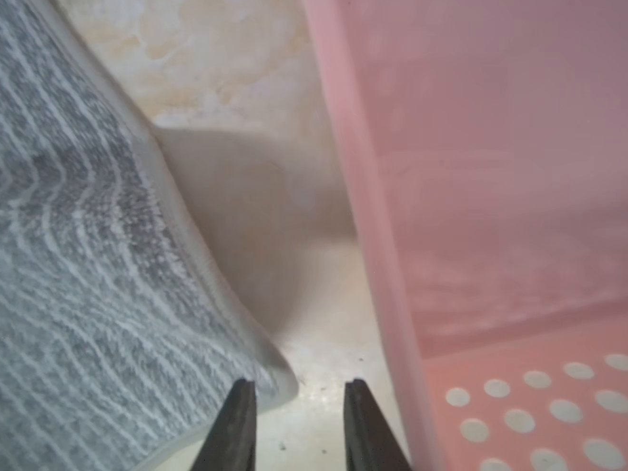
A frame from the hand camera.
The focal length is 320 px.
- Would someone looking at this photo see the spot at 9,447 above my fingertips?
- no
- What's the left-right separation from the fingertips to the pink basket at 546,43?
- right 9.1 cm
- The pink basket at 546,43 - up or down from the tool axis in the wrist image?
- up
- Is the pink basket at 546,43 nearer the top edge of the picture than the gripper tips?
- yes
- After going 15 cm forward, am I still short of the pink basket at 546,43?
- no
